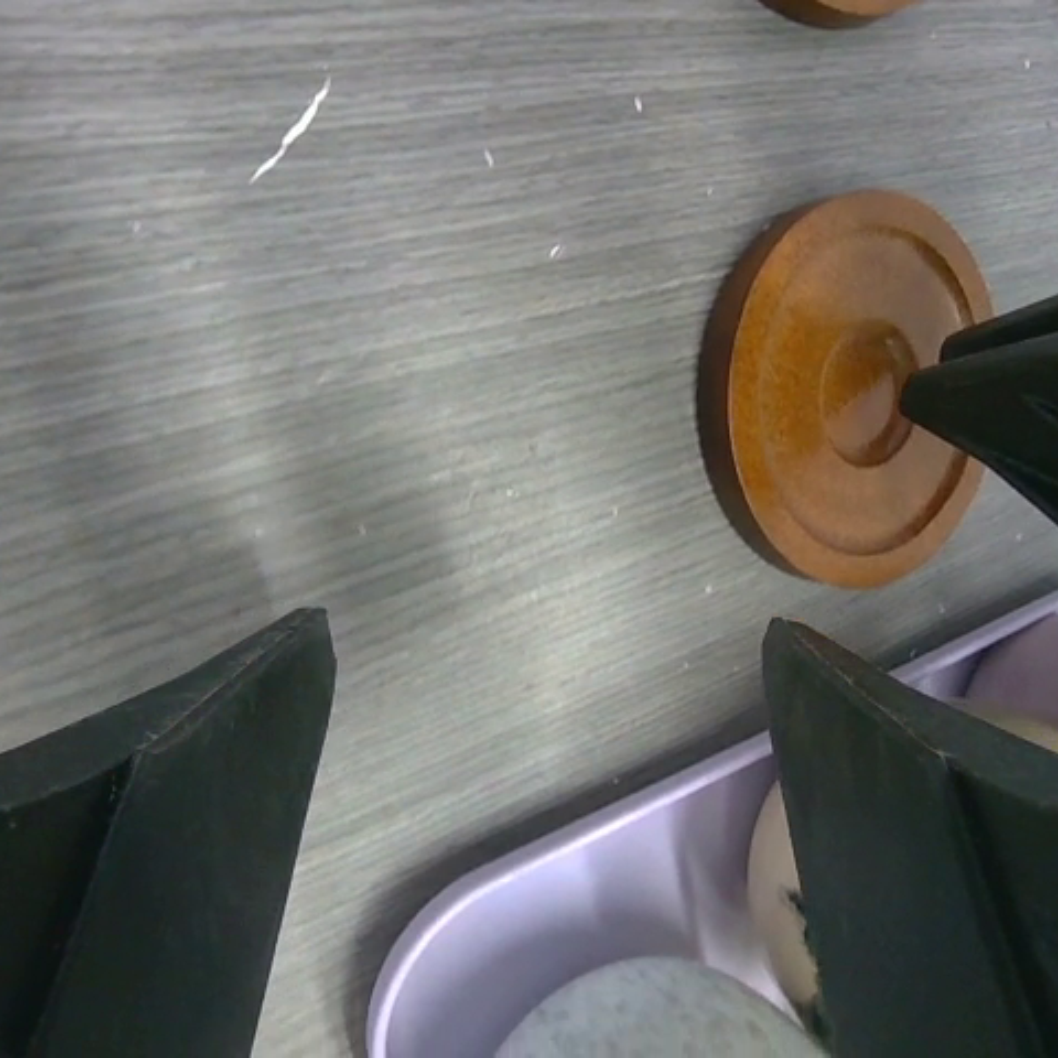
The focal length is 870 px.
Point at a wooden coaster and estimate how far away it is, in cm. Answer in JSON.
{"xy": [845, 298], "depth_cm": 23.1}
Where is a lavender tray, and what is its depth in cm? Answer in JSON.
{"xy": [642, 876], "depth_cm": 22.9}
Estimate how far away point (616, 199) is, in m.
0.204
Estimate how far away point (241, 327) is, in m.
0.167
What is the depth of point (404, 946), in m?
0.188
